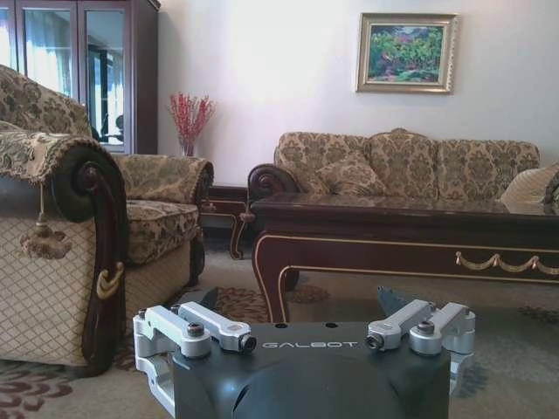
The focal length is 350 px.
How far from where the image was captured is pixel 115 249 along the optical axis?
39.33 inches

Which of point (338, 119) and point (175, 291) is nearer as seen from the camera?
point (175, 291)

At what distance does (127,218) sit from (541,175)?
252.1cm

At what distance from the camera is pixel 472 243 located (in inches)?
39.70

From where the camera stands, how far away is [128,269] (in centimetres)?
111.4

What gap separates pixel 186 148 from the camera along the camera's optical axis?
296.1 centimetres

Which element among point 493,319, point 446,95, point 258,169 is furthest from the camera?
point 446,95

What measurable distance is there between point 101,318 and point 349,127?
8.413ft

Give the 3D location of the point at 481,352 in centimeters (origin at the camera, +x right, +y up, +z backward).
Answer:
(70.4, -48.4, -119.5)

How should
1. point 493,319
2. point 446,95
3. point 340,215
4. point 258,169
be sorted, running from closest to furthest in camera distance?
point 340,215, point 493,319, point 258,169, point 446,95

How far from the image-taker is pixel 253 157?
3110 millimetres

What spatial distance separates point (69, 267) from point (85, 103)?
2.319 m

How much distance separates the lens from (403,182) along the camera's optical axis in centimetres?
268.2

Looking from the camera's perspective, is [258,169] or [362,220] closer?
[362,220]

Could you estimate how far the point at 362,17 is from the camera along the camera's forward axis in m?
2.892

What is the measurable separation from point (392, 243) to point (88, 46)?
115.61 inches

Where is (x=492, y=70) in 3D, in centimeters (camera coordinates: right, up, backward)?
(177.5, 121.3, -286.2)

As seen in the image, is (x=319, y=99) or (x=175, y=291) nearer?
(x=175, y=291)

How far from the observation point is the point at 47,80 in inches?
110.04

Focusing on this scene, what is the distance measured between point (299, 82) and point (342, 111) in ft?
1.506

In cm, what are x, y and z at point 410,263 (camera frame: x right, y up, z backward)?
(38.8, -14.7, -103.2)

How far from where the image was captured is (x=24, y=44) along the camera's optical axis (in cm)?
276.7

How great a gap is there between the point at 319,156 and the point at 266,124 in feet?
2.125
